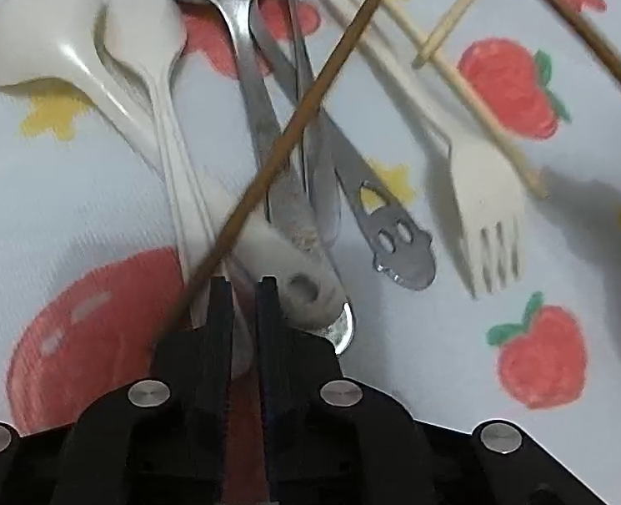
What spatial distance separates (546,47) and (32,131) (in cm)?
21.2

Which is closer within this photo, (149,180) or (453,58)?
(149,180)

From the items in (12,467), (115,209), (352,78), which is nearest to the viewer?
(12,467)

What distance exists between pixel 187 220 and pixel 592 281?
134 mm

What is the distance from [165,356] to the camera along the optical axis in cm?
9.6

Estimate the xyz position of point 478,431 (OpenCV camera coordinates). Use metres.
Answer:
(0.028, 0.030, 0.078)

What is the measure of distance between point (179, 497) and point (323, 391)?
0.097 ft

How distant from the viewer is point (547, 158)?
0.570 ft

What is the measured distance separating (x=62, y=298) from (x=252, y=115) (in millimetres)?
81

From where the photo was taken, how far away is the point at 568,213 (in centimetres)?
16.6

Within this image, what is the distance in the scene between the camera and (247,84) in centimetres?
16.2

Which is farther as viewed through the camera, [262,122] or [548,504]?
[262,122]

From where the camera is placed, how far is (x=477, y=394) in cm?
13.9

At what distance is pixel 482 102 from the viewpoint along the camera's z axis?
7.05 inches

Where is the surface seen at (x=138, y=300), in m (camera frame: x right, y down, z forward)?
(-0.046, 0.014, 0.135)

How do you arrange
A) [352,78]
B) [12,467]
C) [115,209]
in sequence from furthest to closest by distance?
1. [352,78]
2. [115,209]
3. [12,467]

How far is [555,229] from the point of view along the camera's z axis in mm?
163

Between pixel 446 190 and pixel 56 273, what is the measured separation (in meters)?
0.12

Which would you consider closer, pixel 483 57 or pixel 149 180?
pixel 149 180

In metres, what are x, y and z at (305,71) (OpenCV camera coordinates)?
(-0.001, -0.061, 0.167)

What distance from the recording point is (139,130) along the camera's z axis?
0.15m

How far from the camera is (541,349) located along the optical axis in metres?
0.15

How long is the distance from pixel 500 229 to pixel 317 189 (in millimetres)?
57
